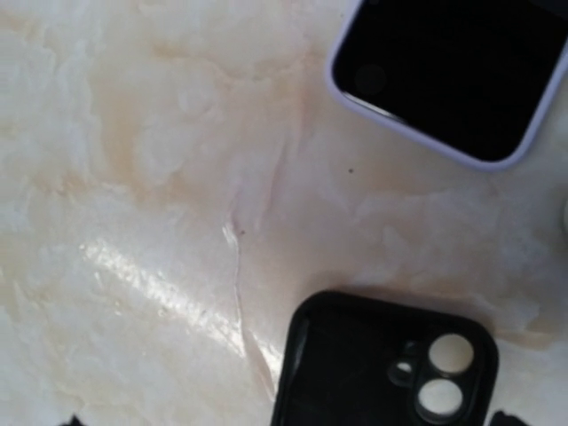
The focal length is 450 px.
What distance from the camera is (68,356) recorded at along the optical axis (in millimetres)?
198

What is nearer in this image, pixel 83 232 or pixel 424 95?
pixel 424 95

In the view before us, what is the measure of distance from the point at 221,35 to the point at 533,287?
15.3cm

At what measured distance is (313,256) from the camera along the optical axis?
168mm

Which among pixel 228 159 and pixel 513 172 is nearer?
pixel 513 172

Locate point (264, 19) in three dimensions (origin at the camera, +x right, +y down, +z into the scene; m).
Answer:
(-0.006, -0.076, 0.169)

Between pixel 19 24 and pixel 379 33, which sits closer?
pixel 379 33

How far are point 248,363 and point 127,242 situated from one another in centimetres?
7.2

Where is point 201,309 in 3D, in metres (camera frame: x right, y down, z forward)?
(-0.032, 0.039, 0.180)

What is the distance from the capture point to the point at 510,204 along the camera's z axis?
0.15 meters

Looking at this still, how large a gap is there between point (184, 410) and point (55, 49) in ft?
0.58

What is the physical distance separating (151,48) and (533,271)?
0.572 ft

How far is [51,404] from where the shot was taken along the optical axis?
0.20 meters

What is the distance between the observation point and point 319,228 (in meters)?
0.17

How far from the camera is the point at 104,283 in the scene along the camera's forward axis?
0.628 feet

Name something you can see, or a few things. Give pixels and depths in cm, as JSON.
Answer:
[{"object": "black phone case", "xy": [382, 373], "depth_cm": 16.1}]

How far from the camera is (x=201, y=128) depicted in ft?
0.58

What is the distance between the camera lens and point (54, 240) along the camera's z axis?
19.7 centimetres
